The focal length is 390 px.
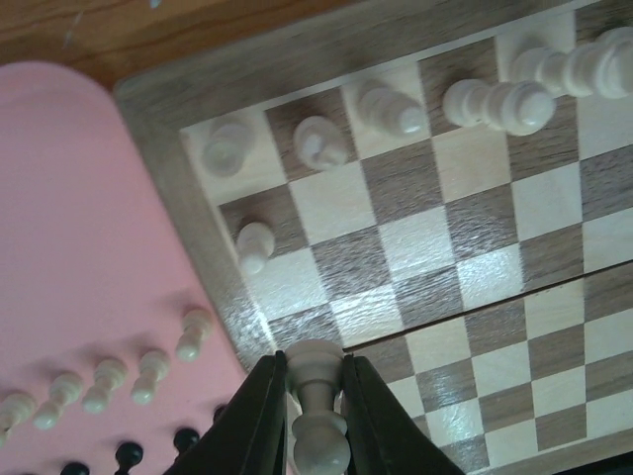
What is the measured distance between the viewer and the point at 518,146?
0.530ft

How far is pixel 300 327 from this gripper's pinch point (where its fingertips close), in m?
0.090

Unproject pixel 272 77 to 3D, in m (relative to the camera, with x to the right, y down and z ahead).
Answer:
(-0.015, -0.060, 0.143)

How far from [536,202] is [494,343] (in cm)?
7.6

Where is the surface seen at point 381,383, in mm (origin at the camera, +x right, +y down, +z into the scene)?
(13, 28, 76)

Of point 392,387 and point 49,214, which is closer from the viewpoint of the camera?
point 49,214

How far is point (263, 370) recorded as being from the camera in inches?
3.21

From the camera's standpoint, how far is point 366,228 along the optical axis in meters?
0.169

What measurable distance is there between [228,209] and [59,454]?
0.644 ft

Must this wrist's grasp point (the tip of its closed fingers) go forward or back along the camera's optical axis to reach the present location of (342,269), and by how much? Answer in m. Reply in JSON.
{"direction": "forward", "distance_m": 0.081}

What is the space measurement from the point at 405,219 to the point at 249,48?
0.092 m

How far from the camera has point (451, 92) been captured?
14.7cm

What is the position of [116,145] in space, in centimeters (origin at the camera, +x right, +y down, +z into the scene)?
(-8.6, -4.1, 16.7)

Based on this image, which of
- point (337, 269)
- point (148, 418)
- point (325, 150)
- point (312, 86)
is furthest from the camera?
point (148, 418)

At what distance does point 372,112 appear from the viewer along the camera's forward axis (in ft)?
0.453

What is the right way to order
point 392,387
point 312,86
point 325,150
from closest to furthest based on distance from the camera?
point 325,150, point 312,86, point 392,387

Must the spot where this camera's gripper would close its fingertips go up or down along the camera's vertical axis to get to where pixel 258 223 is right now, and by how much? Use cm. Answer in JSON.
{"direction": "up", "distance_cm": 4.1}

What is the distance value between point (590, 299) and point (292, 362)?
0.586 feet

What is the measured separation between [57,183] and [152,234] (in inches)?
1.80

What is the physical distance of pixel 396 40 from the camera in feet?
0.467

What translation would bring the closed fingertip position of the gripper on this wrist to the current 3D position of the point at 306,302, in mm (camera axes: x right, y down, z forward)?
(-4, -5, 85)

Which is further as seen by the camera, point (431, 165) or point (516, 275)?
point (516, 275)

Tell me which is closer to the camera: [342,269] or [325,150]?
[325,150]

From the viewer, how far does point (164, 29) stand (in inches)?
6.12

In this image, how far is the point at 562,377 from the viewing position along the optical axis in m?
0.214

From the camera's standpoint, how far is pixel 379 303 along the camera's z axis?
184 millimetres

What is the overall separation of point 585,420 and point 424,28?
9.42 inches
